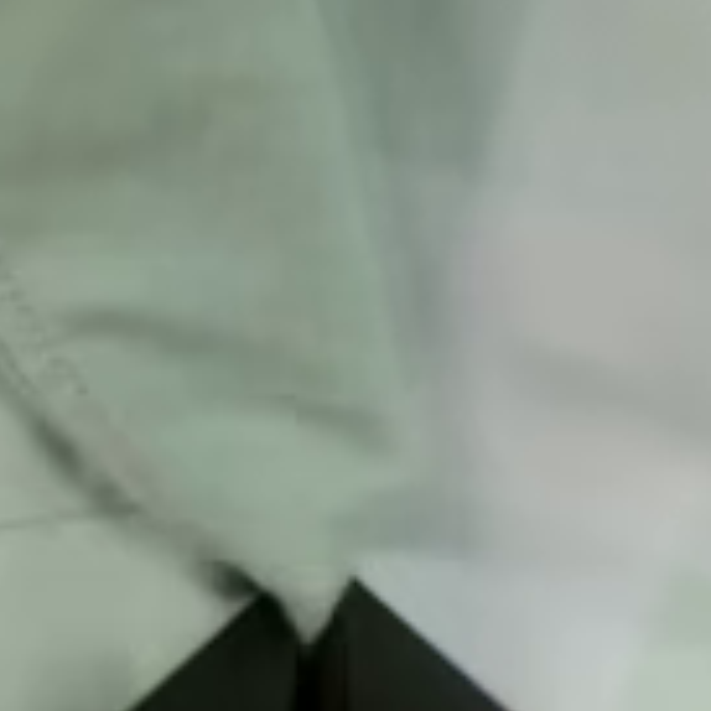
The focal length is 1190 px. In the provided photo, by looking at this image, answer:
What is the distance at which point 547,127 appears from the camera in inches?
5.64

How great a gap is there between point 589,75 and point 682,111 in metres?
0.011

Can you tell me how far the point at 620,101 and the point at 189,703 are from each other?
8.7 cm

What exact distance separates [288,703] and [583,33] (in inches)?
3.47

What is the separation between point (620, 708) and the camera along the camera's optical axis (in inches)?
6.23

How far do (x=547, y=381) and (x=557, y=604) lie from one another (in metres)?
0.030

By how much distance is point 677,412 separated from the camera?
0.476ft

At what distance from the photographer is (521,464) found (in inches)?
6.06

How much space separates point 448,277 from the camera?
151 mm

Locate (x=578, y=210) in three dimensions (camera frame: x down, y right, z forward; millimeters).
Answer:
(-17, 27, 144)

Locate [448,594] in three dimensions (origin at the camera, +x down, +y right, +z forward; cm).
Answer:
(3.2, 1.3, 16.0)

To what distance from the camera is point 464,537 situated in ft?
0.518

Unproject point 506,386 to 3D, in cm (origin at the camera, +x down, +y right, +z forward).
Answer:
(0.4, 1.9, 15.2)

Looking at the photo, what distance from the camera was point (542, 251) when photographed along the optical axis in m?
0.147

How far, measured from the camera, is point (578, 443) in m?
0.148

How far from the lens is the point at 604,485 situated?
0.489ft

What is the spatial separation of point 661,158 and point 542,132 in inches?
0.56
